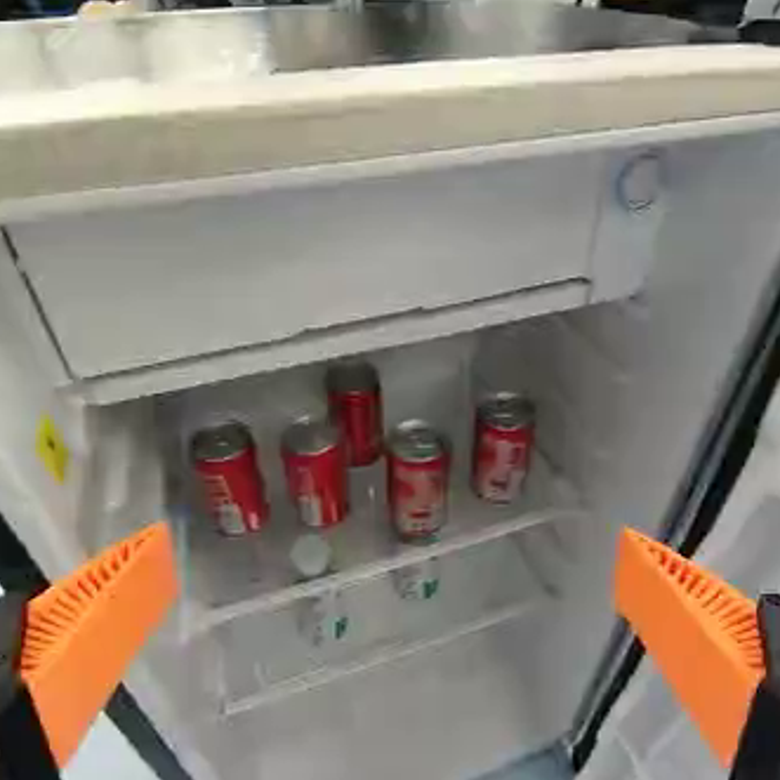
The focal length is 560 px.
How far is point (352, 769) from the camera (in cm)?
71.0
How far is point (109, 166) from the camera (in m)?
0.181
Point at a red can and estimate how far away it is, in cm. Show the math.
Position in the image: (225, 455)
Endpoints: (216, 424), (244, 534)
Apparent size = √((244 - 216)² + (534 - 424)²) = 114 px
Real size ≈ 10.7 cm
Distance from the camera = focal length × real size / apparent size = 560 × 10.7 / 114 = 52.6 cm
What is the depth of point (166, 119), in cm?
17.9
